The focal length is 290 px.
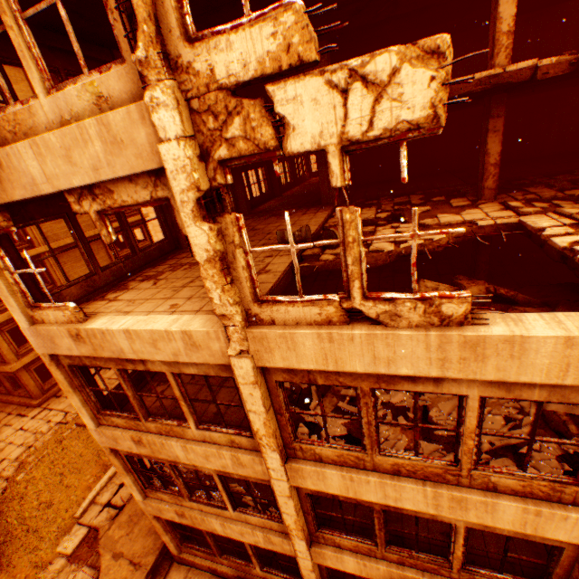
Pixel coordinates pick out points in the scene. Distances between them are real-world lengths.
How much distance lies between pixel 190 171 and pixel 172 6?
1.47 metres

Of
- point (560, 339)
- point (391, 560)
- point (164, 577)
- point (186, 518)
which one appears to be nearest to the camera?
point (560, 339)

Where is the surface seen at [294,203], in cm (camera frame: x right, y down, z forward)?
(26, -450, 1509)

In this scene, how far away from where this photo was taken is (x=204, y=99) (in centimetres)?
312

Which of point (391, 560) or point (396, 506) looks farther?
point (391, 560)

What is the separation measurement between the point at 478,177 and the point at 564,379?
774 cm

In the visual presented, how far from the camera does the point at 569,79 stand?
262 inches

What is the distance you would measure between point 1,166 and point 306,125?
4539mm

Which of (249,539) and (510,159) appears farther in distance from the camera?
(510,159)

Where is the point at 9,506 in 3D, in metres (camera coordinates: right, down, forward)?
(-12.55, 9.71, 12.98)

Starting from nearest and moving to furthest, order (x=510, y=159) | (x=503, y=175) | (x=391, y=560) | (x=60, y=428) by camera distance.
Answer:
(x=391, y=560) < (x=503, y=175) < (x=510, y=159) < (x=60, y=428)

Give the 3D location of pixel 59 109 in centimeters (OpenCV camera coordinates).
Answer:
(-291, -227, 366)

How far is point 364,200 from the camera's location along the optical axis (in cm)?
1239

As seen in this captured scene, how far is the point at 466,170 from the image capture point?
562 inches

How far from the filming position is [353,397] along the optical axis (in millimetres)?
6375

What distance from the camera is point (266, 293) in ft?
18.0

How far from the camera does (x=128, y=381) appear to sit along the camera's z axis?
6125 millimetres

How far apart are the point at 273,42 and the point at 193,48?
2.80 feet

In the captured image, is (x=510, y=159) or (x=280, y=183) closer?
(x=510, y=159)

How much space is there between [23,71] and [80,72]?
67.5ft

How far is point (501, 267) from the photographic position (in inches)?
432

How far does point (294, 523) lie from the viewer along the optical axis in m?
6.28

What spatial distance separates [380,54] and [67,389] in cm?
849
